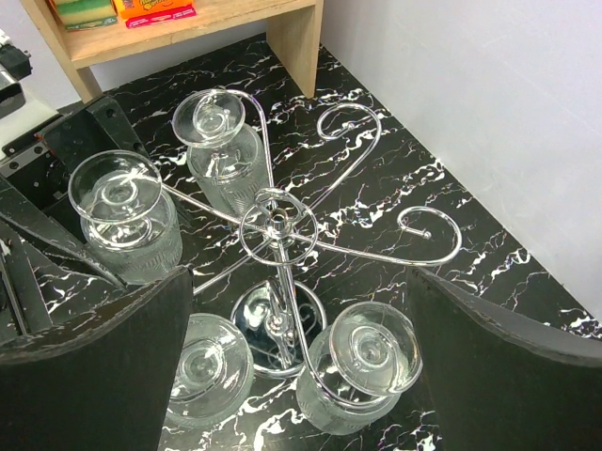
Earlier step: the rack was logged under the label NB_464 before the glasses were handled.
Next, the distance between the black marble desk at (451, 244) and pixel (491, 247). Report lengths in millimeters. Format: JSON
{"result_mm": 70}
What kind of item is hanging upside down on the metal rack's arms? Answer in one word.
Glasses
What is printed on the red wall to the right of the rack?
The wall to the right is plain white, not red, and nothing is printed on it.
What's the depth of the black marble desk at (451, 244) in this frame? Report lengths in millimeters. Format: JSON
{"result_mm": 632}
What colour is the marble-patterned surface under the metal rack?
It is black with white veins.
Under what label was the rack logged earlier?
NB_464
